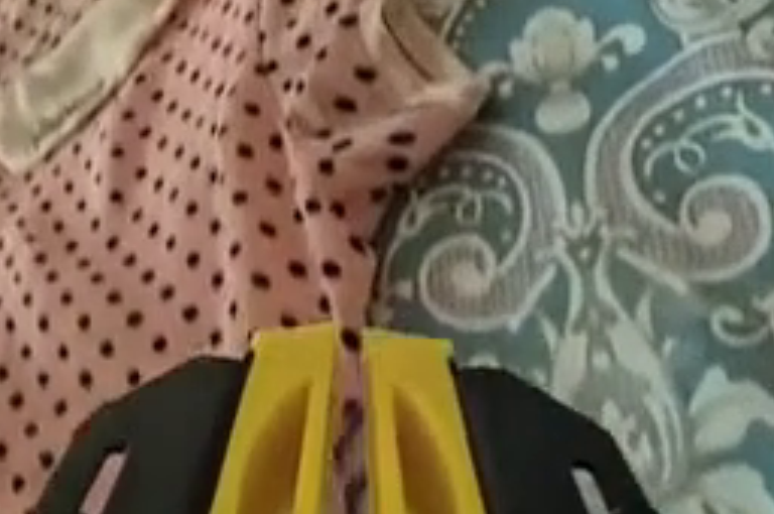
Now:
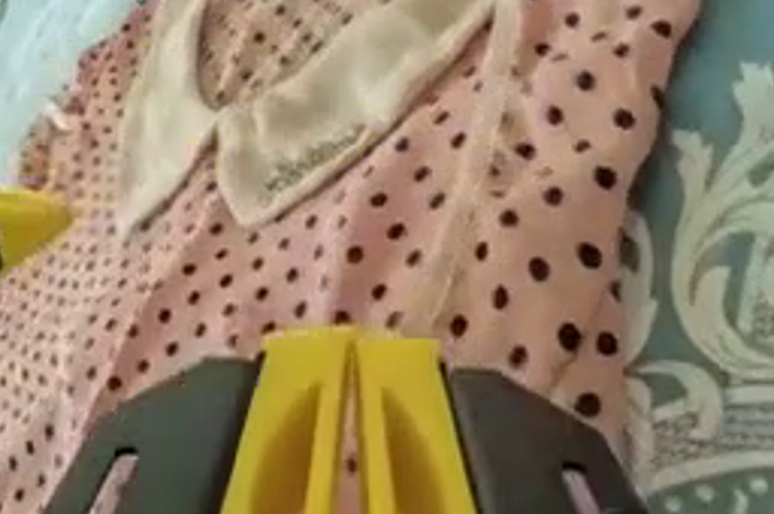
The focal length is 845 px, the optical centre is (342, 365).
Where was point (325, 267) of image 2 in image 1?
[96, 170]
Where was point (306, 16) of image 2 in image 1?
[41, 24]
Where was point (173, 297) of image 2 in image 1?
out of view
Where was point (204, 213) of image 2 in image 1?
out of view
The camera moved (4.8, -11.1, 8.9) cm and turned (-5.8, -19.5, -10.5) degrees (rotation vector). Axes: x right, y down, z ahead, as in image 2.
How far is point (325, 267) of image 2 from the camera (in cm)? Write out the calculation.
In image 1: (96, 170)
Lens distortion: too large to triangulate
Depth by eye ≈ 32.5 cm
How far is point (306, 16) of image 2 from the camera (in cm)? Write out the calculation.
In image 1: (41, 24)
Lens distortion: too large to triangulate
Depth by eye ≈ 44.5 cm
